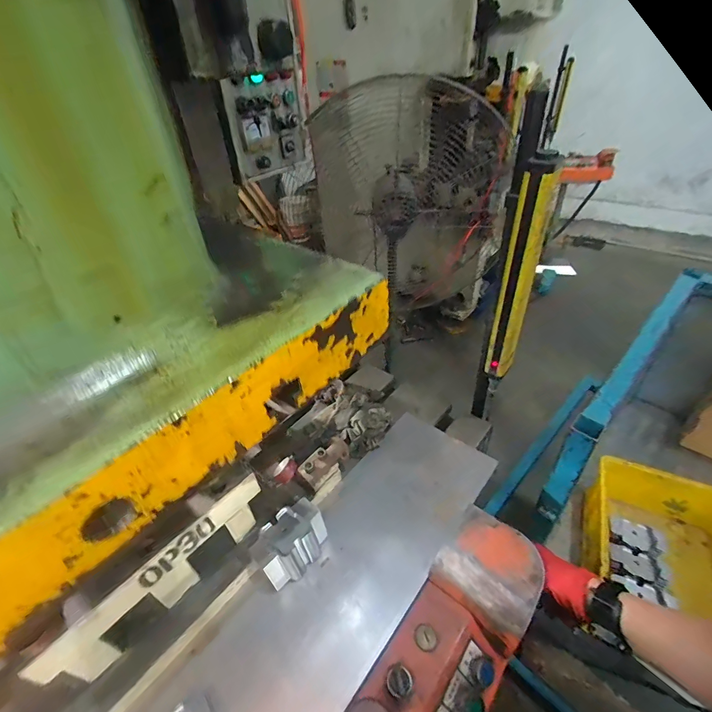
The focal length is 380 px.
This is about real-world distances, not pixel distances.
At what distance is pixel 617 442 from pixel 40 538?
3.974 ft

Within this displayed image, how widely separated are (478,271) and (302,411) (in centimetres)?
187.8

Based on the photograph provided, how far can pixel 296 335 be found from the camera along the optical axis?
12.59 inches

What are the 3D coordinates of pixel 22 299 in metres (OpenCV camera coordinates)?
(-0.205, -0.035, 0.231)

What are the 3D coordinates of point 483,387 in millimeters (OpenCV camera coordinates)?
(255, 63, 751)

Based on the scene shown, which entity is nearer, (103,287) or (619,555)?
(103,287)

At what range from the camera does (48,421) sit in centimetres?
24.8

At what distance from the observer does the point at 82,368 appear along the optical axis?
0.264m

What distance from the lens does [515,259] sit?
53.1 cm

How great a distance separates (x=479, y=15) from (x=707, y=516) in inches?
71.65

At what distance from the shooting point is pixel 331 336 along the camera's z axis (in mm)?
357

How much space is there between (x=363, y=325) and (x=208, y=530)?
0.348 meters

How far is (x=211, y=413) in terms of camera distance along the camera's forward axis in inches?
10.93

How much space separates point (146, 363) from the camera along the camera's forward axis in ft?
0.947

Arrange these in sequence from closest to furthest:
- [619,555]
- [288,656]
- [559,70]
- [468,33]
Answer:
1. [288,656]
2. [619,555]
3. [468,33]
4. [559,70]

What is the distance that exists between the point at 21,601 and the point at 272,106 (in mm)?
906

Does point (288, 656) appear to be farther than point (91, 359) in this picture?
Yes

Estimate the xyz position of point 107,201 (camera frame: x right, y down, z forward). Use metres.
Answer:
(-0.167, -0.104, 0.252)

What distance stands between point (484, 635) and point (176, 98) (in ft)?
2.637

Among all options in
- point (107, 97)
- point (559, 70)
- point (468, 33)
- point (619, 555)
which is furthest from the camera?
point (559, 70)

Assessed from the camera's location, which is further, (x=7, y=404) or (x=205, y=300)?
(x=205, y=300)

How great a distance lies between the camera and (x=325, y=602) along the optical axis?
52.4cm

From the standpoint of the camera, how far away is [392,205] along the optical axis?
3.744ft
